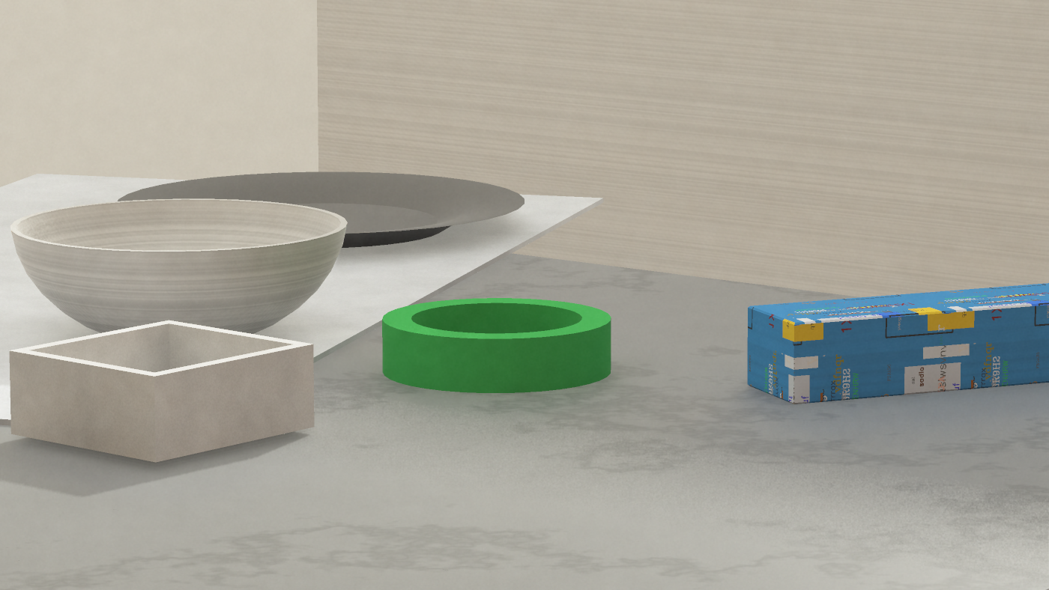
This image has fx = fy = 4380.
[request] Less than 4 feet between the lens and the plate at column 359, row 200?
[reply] No.
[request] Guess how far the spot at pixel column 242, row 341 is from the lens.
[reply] 6.0 feet.
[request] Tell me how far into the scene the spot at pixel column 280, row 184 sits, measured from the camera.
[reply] 7.9 feet.
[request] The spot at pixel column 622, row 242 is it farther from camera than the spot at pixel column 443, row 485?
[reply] Yes.
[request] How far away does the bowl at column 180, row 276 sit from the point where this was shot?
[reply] 6.4 feet.
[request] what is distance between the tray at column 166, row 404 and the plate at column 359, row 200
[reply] 2.1 feet.
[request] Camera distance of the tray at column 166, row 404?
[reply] 5.7 feet.
